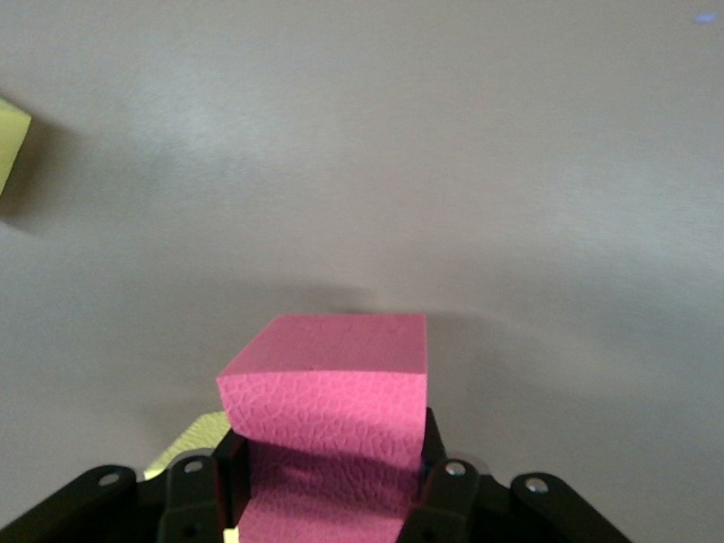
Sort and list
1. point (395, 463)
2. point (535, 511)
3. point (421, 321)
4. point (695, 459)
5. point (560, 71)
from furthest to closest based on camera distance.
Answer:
point (695, 459)
point (560, 71)
point (421, 321)
point (395, 463)
point (535, 511)

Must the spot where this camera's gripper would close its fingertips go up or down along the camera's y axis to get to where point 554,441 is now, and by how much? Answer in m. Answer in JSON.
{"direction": "down", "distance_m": 0.027}

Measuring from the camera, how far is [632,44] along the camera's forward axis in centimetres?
20.3

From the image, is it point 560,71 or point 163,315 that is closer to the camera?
point 560,71

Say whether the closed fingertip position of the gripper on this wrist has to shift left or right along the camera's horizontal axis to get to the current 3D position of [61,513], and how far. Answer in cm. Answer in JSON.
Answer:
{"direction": "left", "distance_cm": 5.5}

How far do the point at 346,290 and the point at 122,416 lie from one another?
6.13 inches

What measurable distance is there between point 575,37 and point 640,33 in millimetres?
29

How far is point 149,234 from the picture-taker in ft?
0.783

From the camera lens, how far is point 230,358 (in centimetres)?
24.5

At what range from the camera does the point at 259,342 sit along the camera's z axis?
15.1 centimetres

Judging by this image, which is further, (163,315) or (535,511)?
(163,315)

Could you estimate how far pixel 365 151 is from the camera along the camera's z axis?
221 mm

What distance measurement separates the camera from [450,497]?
3.97 inches

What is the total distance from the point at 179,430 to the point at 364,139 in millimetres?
196

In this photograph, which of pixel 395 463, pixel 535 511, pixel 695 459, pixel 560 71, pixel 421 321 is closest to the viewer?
pixel 535 511

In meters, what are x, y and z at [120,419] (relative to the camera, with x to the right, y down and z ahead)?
(-0.145, 0.085, 0.258)

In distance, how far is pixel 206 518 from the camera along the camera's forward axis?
0.087 m

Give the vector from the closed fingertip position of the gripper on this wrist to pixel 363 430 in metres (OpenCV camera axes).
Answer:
(0.010, -0.019, -0.041)

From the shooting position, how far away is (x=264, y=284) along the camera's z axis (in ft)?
0.777

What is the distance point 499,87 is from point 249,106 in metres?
0.125

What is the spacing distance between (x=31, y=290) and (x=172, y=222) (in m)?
0.097

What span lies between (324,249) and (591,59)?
158 millimetres

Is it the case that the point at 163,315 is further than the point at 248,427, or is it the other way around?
the point at 163,315

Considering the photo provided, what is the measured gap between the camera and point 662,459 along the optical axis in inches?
9.11

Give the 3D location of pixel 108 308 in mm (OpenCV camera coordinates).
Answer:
(-147, 18, 248)

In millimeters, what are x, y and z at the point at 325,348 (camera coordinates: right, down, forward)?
(-13, 23, 140)

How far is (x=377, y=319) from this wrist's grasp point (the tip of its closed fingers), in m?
0.048
